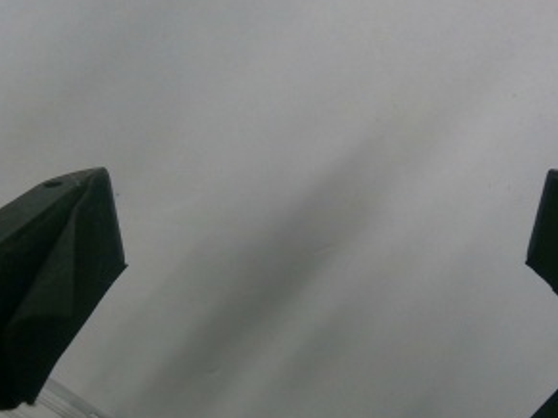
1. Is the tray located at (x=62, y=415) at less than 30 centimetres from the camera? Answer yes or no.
yes
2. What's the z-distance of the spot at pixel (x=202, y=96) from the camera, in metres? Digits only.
0.143
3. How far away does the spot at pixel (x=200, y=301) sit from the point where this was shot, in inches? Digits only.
6.0
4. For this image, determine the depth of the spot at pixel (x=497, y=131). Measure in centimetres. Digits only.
14.9
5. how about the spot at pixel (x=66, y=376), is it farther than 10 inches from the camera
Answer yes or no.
no
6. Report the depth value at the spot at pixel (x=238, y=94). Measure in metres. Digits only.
0.144
